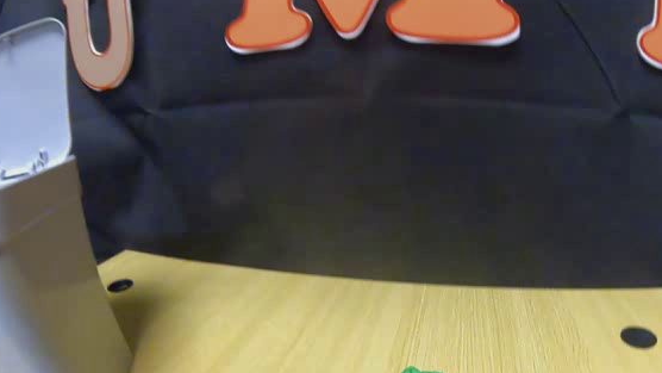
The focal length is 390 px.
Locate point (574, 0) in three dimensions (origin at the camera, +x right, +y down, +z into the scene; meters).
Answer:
(0.275, -0.270, 0.341)

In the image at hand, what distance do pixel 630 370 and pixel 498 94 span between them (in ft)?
1.398

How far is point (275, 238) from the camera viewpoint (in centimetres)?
61.1

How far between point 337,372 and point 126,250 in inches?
22.85

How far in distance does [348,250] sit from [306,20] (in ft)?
1.258

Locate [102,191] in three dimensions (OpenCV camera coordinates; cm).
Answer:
(-47.3, -0.3, 68.3)

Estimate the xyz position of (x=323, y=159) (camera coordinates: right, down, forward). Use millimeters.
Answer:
(-11, -43, 526)

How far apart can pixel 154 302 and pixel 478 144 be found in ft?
1.818

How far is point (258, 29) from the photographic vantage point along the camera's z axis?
472mm

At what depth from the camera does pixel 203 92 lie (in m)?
0.535

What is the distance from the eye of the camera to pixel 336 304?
0.529m

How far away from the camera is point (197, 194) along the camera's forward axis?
614 millimetres

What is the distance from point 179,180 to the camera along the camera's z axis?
0.613 m

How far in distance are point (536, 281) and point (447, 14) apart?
0.461 meters

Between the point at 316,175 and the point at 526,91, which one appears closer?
the point at 526,91

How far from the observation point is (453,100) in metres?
0.440

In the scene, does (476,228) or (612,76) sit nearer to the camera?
(612,76)

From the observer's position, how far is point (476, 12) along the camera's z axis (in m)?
0.382

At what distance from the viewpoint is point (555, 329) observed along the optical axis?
412 millimetres

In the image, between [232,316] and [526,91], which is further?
[232,316]

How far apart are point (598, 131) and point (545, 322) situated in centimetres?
30.6
